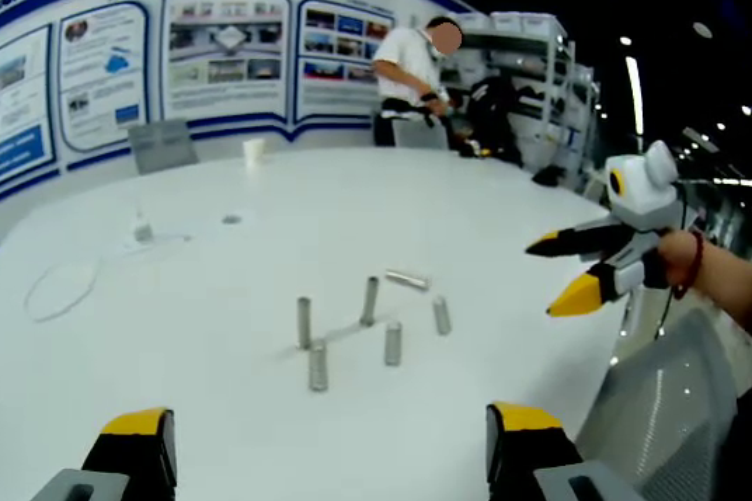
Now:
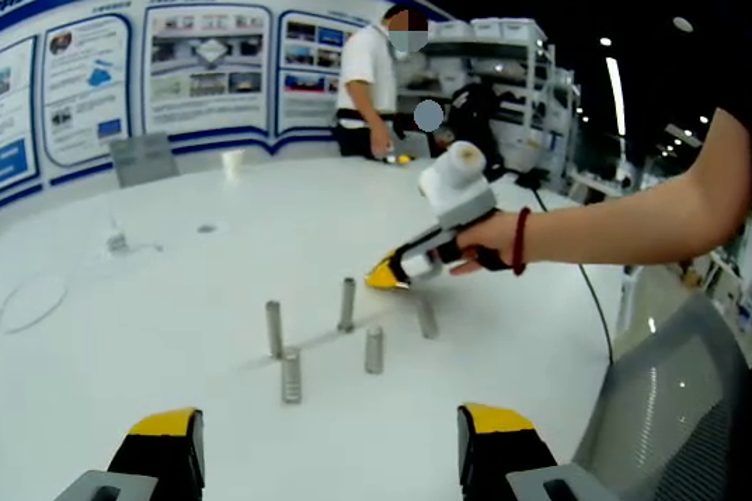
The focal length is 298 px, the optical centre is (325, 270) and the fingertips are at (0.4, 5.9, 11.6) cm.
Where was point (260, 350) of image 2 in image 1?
[287, 341]
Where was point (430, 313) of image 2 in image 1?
[444, 310]
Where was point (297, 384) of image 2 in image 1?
[324, 373]
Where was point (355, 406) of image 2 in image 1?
[376, 395]
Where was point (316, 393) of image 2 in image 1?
[341, 383]
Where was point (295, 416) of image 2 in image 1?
[321, 404]
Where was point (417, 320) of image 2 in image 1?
[432, 316]
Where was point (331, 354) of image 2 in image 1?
[354, 346]
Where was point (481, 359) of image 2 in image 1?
[491, 356]
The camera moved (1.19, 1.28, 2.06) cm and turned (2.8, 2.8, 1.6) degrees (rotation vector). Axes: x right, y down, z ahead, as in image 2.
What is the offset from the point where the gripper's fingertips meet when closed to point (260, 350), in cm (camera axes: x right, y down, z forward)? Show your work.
Same point in image 1: (287, 341)
Lens distortion: too large to triangulate
Depth by eye ≈ 27.1 cm
Right of the camera ≈ -6.2 cm
Down from the camera ≈ 7.5 cm
Offset = (right, down, depth) − fingertips = (-6.2, 7.5, 27.1) − (0.4, 5.9, 11.6) = (-6.6, 1.6, 15.5) cm
Between the fingers? no
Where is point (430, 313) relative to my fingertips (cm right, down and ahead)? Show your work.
Same point in image 1: (444, 310)
Lens distortion: small
Corrected for the turn = (444, 310) rotated by (-2.8, -2.8, -1.6) degrees = (429, 321)
Parallax in y = 321 − 313 = 8 px, too small to triangulate
Depth by eye ≈ 31.3 cm
Right of the camera ≈ 11.6 cm
Down from the camera ≈ 4.7 cm
Offset = (right, down, depth) − fingertips = (11.6, 4.7, 31.3) − (0.4, 5.9, 11.6) = (11.2, -1.2, 19.7) cm
Between the fingers? no
